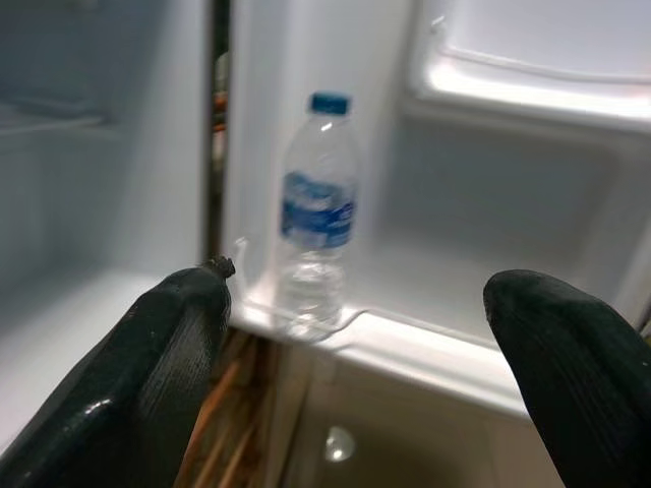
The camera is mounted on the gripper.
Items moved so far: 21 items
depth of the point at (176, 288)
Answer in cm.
7.9 centimeters from the camera.
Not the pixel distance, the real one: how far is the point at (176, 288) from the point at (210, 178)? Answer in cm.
It comes to 35.4 centimeters.
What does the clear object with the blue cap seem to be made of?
Clear plastic
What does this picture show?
A clear water bottle with a blue cap and label stands on a shelf of an open refrigerator door, between two dark gripper fingers.
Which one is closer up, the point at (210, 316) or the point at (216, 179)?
The point at (210, 316), it seems.
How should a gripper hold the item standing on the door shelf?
Gently around its sides, without squeezing hard
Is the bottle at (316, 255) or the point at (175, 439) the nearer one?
Looks like the point at (175, 439).
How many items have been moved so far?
21 items
